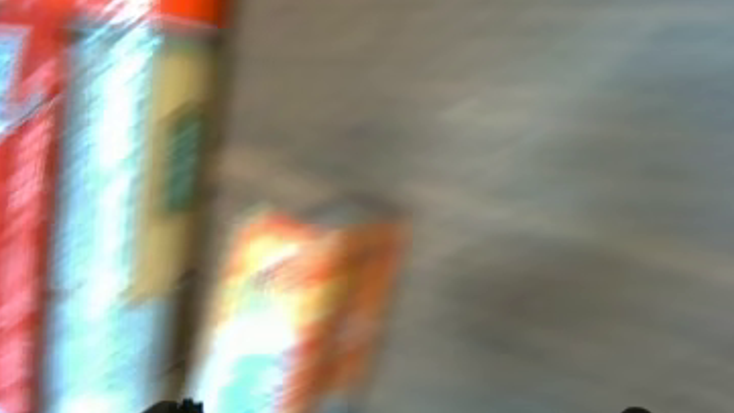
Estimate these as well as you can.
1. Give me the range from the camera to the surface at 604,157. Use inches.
7.0
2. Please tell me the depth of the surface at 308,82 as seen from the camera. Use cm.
20.9
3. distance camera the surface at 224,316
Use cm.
16.0
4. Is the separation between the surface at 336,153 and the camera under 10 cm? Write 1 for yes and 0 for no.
0
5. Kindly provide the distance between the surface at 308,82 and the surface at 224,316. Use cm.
8.3
